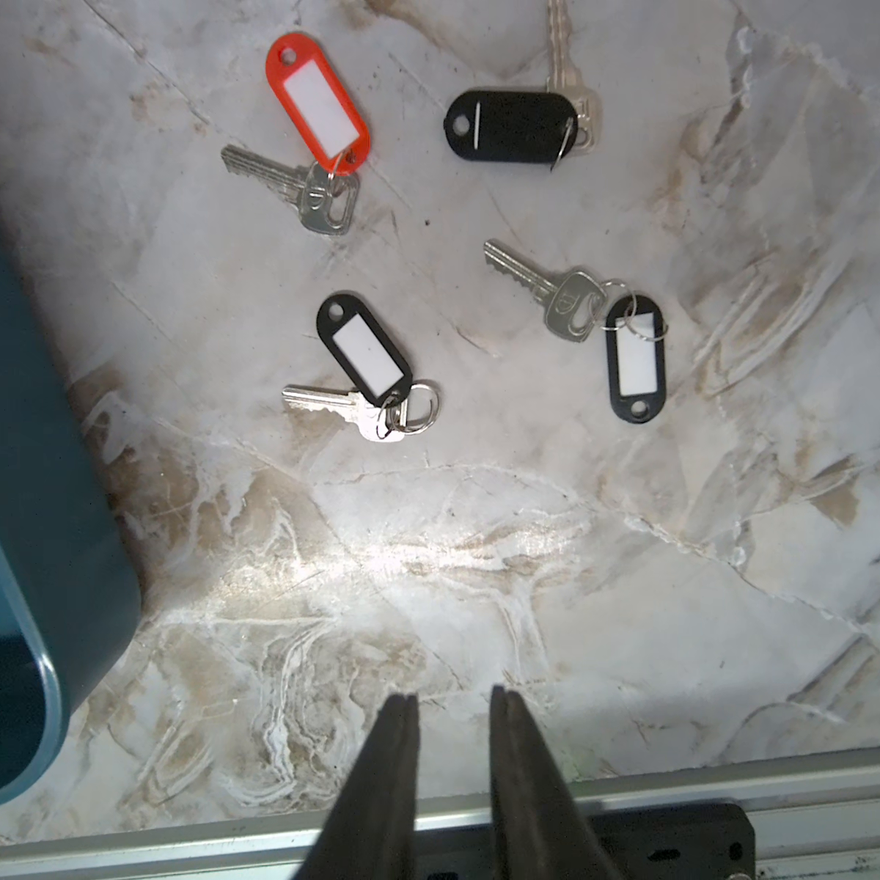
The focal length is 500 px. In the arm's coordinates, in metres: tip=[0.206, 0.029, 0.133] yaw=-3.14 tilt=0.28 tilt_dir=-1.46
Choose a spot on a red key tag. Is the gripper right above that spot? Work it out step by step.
Red key tag: pixel (301, 78)
Where the gripper would land: (468, 504)
Offset right in the image ≈ -0.063 m
Offset up in the image ≈ 0.154 m
Image right, in the arm's axes = (cos(yaw), sin(yaw)) = (cos(-3.14), sin(-3.14)) = (-1.000, -0.002)
Image up, in the arm's axes = (-sin(yaw), cos(yaw)) = (0.002, -1.000)
Move = offset right × image right + offset up × image up = -0.063 × (-1.000, -0.002) + 0.154 × (0.002, -1.000) = (0.063, -0.154) m
New position = tip + move = (0.206, 0.029) + (0.063, -0.154) = (0.269, -0.125) m
Distance to move = √(0.063² + (-0.154)²) = 0.166 m
Lined up (within 0.02 m)? 0.166 ≥ 0.02, so no
